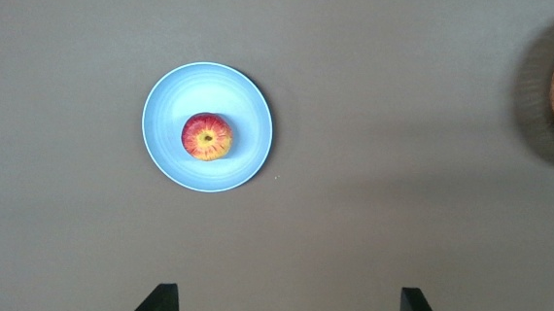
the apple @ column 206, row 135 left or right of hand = left
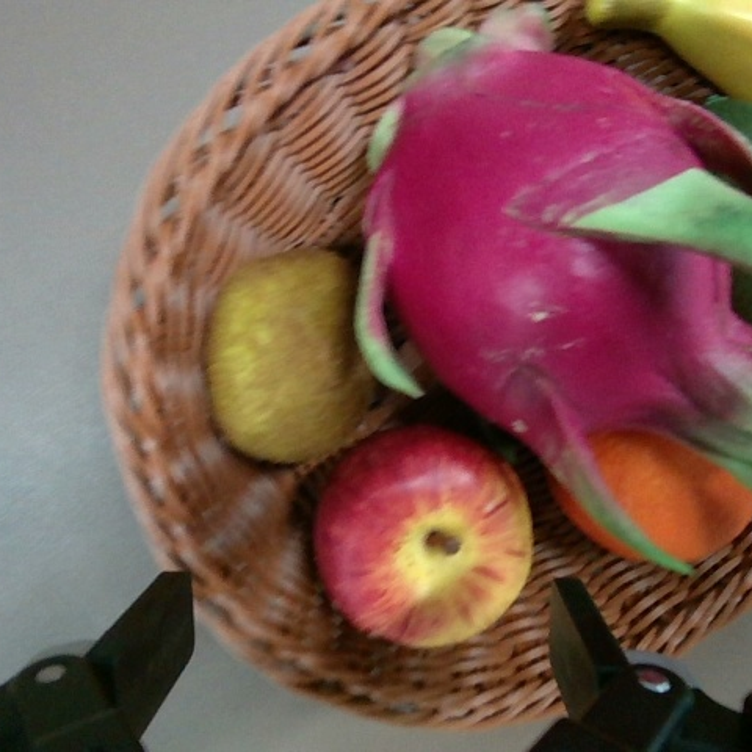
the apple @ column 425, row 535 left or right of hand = right
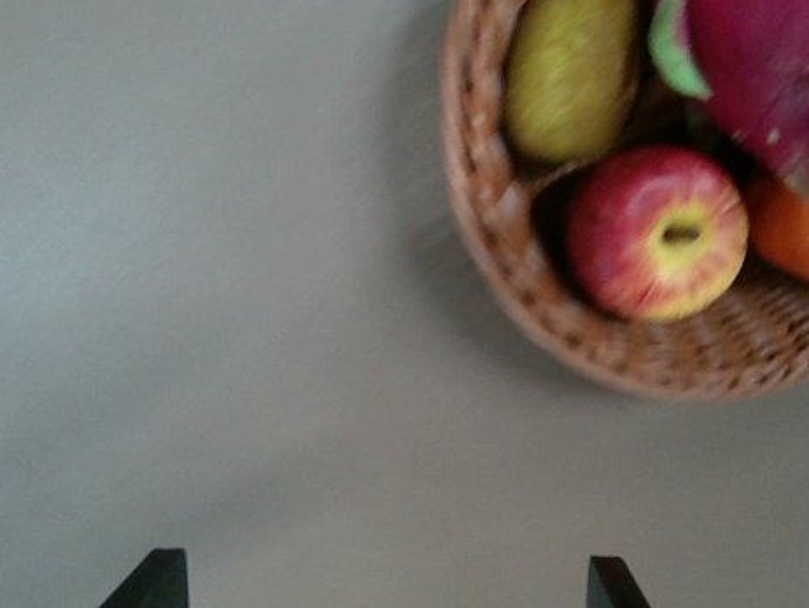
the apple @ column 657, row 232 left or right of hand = right
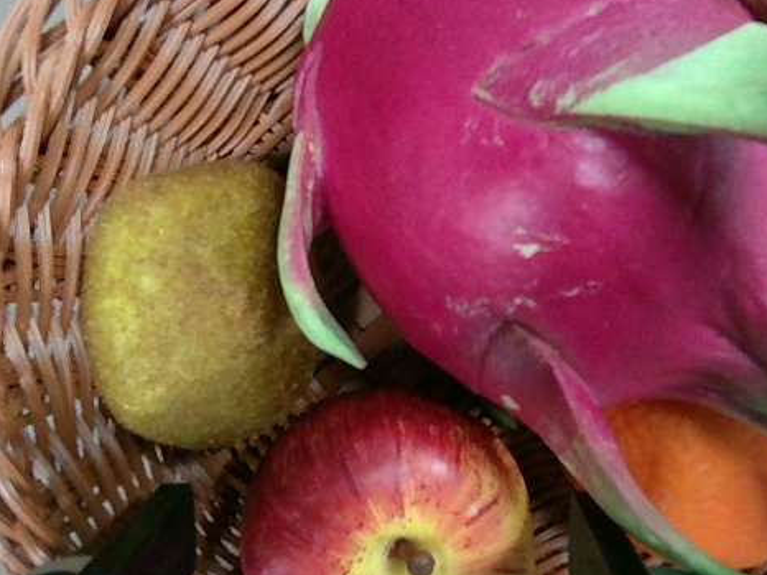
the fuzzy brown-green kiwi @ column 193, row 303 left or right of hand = left
